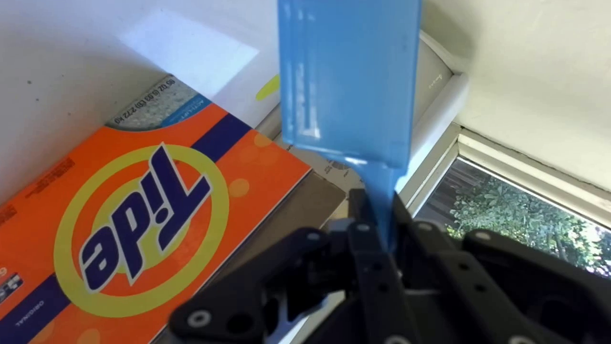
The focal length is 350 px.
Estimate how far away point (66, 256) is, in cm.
25.4
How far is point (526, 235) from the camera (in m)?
2.661
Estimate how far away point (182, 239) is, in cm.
24.7
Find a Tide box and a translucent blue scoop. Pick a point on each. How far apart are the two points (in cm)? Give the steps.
Tide box: at (143, 229), depth ≈ 25.5 cm
Translucent blue scoop: at (348, 81), depth ≈ 14.3 cm
Gap across the image ≈ 15.7 cm
Depth gap = 25.5 - 14.3 = 11.2 cm
Distance = sqrt(gap across the image^2 + depth gap^2) = sqrt(15.7^2 + 11.2^2) = 19.3 cm
